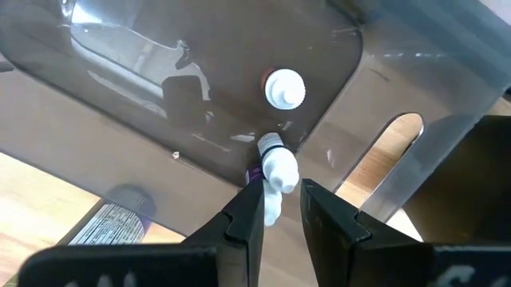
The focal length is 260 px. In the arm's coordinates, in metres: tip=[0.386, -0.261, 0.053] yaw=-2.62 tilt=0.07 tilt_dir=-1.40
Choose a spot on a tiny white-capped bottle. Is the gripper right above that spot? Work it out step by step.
Tiny white-capped bottle: at (279, 163)
Where the gripper would land: (284, 187)
Error right in the picture ≈ -0.002 m
Error up in the picture ≈ 0.009 m
Picture right, in the arm's axes = (cos(yaw), sin(yaw)) = (cos(-2.62), sin(-2.62)) = (-0.867, -0.498)
Picture up, in the arm's axes = (-sin(yaw), cos(yaw)) = (0.498, -0.867)
Move = error right × picture right + error up × picture up = -0.002 × (-0.867, -0.498) + 0.009 × (0.498, -0.867) = (0.006, -0.007) m
Goal = tip + move = (0.386, -0.261) + (0.006, -0.007) = (0.392, -0.268) m
Distance to move = √(0.006² + (-0.007)²) = 0.009 m
Lined up (within 0.02 m)? 0.009 < 0.02, so yes
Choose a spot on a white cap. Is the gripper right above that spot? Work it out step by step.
White cap: at (284, 86)
Where the gripper would land: (284, 187)
Error right in the picture ≈ -0.001 m
Error up in the picture ≈ 0.043 m
Picture right, in the arm's axes = (cos(yaw), sin(yaw)) = (cos(-2.62), sin(-2.62)) = (-0.867, -0.498)
Picture up, in the arm's axes = (-sin(yaw), cos(yaw)) = (0.498, -0.867)
Move = error right × picture right + error up × picture up = -0.001 × (-0.867, -0.498) + 0.043 × (0.498, -0.867) = (0.022, -0.037) m
Goal = tip + move = (0.386, -0.261) + (0.022, -0.037) = (0.408, -0.298) m
Distance to move = √(0.022² + (-0.037)²) = 0.043 m
Lined up (within 0.02 m)? 0.043 ≥ 0.02, so no
